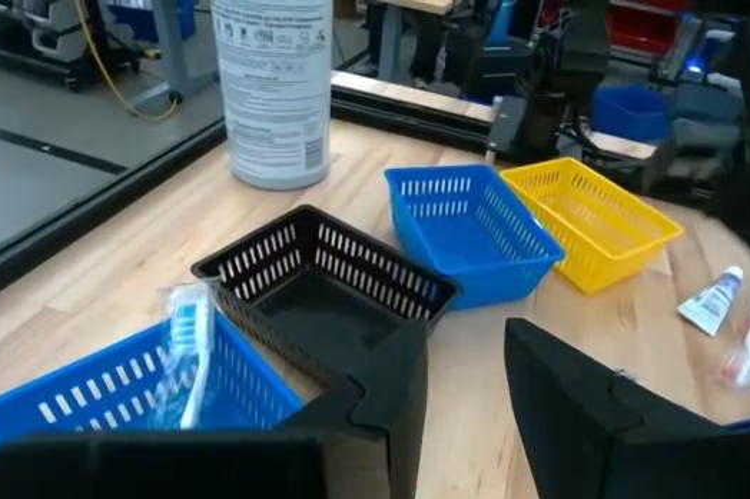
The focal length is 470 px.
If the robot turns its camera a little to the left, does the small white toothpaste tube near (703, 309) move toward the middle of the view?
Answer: no
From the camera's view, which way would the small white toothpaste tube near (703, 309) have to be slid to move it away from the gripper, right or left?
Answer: right
